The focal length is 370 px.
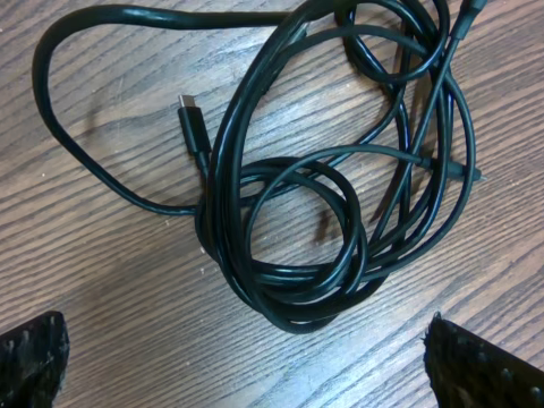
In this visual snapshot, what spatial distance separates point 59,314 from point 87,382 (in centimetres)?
12.6

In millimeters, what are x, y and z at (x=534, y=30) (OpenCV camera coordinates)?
(138, -92, 200)

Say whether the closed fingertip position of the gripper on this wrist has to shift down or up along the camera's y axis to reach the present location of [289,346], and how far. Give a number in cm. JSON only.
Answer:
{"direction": "down", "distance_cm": 4.3}

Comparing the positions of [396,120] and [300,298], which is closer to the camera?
[300,298]

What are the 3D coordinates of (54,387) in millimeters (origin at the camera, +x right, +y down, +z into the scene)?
(-53, 45, 87)

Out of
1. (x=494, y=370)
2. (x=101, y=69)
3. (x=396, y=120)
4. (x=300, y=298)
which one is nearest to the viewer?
(x=494, y=370)

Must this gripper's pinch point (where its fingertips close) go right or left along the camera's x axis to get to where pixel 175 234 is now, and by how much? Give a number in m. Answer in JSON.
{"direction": "left", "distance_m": 0.044}

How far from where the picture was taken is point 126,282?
185 mm

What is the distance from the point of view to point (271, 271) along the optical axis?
159mm

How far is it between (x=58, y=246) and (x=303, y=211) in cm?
12.6

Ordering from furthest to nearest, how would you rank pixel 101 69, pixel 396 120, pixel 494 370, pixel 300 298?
pixel 396 120, pixel 101 69, pixel 300 298, pixel 494 370

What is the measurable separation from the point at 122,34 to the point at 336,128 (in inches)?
4.53

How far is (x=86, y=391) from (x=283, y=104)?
0.596 feet

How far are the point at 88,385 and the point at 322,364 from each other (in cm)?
12.5

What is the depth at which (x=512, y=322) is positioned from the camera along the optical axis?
21.4 cm

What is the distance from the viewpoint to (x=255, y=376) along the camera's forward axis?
0.198m

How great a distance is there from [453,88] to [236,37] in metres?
0.108

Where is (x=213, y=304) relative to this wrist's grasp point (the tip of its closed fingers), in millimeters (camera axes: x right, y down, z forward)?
(-25, 19, 97)

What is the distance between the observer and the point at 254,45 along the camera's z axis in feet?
0.600

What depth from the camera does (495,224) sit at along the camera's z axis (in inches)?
8.16

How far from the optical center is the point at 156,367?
19.1 centimetres

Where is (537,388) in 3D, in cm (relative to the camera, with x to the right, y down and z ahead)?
(4.5, 3.1, 6.4)

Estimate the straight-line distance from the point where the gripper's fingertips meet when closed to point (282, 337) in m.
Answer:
0.110

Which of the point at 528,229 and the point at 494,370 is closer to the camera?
the point at 494,370

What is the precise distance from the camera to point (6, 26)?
16.8 centimetres

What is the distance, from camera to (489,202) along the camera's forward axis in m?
0.206
